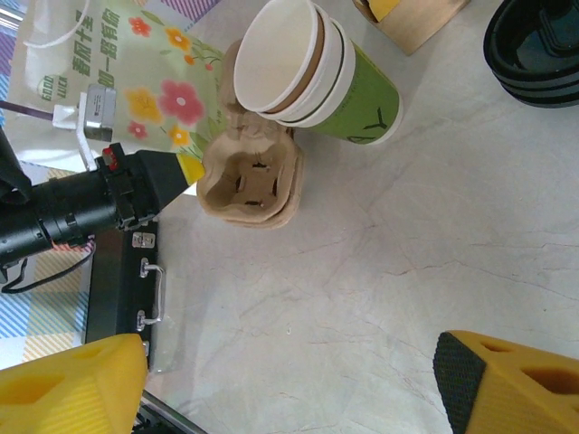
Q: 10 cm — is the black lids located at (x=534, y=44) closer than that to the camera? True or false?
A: false
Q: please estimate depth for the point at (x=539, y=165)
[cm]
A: 25.1
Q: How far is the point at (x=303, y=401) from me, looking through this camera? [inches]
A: 15.0
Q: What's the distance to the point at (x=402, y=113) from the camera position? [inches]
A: 13.1
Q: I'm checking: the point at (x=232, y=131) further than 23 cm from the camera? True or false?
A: true
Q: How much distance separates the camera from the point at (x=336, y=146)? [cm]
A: 39.1
